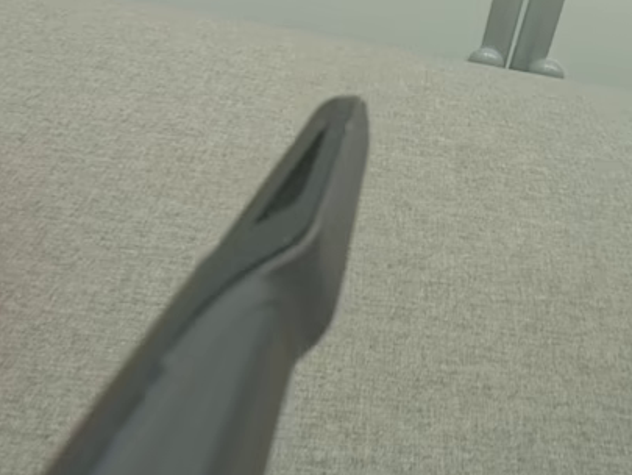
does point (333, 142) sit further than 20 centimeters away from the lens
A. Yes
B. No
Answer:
B
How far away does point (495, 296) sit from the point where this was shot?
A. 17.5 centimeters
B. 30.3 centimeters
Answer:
B
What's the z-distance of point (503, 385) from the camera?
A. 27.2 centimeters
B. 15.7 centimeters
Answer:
A
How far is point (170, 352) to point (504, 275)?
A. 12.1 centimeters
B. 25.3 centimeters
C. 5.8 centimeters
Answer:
B
